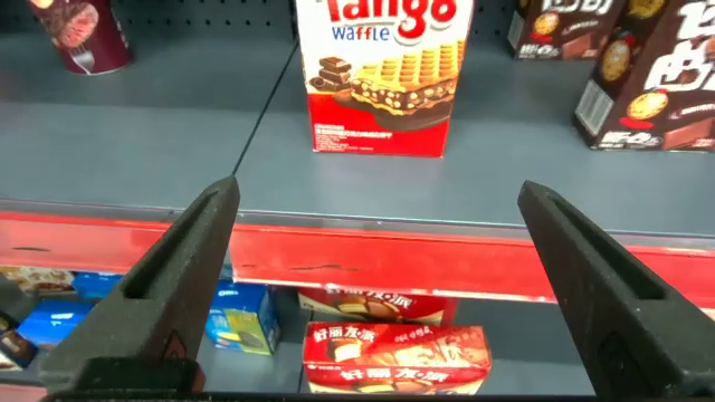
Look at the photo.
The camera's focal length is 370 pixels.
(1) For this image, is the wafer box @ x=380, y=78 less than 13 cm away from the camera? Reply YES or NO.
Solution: NO
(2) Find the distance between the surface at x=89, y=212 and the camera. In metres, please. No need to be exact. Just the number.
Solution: 0.24
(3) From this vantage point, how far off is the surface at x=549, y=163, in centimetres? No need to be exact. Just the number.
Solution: 26
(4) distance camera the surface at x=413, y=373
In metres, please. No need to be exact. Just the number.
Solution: 0.47
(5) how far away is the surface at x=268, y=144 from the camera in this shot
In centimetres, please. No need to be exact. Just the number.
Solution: 29
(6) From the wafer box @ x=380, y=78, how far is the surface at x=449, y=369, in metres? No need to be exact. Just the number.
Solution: 0.39
